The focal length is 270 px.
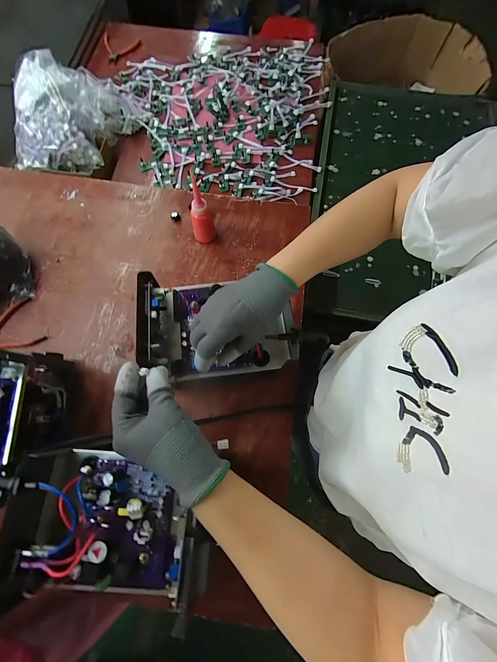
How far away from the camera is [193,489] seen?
0.730ft

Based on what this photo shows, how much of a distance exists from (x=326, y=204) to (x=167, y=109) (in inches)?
22.46

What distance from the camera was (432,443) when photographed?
0.195m

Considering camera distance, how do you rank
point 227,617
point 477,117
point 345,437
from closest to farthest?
point 345,437 → point 227,617 → point 477,117

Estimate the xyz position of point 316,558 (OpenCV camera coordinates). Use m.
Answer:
(0.061, 0.205, 0.238)

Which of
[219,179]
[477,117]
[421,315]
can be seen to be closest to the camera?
[421,315]

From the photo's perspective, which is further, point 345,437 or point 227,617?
point 227,617

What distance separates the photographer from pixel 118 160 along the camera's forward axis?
0.795 meters

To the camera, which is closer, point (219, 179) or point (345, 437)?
point (345, 437)

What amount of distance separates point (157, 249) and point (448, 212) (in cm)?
53.3

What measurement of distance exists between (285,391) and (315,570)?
0.339 meters

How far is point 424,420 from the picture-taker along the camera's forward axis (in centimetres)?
20.8

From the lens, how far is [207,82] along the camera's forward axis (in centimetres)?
83.3

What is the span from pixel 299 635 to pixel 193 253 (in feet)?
1.934

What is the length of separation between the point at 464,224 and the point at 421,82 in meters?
1.545

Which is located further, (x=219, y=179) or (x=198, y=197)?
(x=219, y=179)

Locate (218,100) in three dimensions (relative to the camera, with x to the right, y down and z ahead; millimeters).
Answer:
(-90, -695, 802)

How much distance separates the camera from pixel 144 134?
79.4 cm

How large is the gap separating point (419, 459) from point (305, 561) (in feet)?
0.437

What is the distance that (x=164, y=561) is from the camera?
1.045ft

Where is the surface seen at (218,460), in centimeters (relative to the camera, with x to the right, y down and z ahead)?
(-2.8, 12.0, 24.7)

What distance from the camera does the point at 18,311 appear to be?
1.824 feet

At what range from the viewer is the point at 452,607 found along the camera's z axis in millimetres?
170
